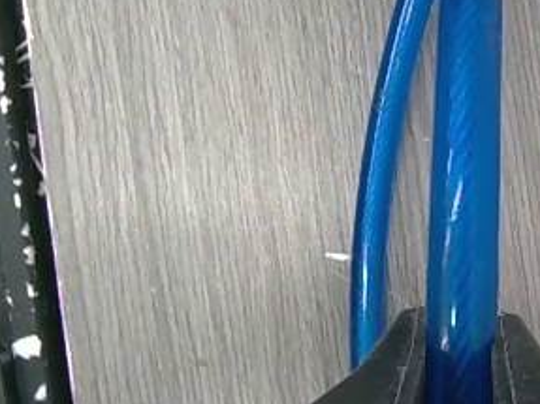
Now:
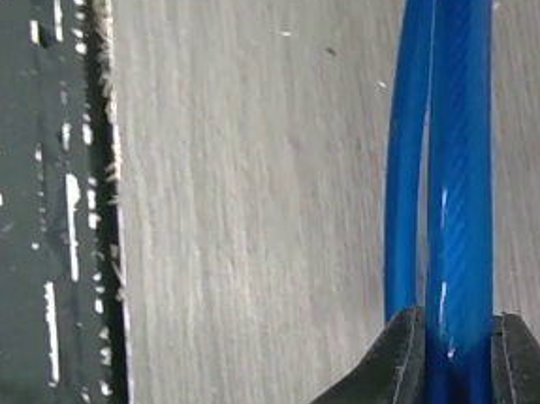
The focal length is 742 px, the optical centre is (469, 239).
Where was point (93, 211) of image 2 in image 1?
[3, 94]
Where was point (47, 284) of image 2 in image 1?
out of view
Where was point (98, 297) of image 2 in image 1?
[16, 191]
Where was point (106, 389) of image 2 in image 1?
[31, 291]
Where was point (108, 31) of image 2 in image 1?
out of view
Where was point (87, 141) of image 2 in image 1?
out of view
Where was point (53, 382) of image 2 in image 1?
out of view
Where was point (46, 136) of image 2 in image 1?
out of view
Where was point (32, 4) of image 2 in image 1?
out of view
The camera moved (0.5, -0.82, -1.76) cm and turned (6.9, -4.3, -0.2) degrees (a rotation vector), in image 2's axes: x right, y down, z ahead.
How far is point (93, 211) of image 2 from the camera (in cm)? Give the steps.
In image 1: (3, 94)
Lens distortion: too large to triangulate
Depth by eye ≈ 28.6 cm
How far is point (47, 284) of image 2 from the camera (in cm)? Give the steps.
In image 1: out of view, so can't triangulate
Depth by eye ≈ 28.0 cm
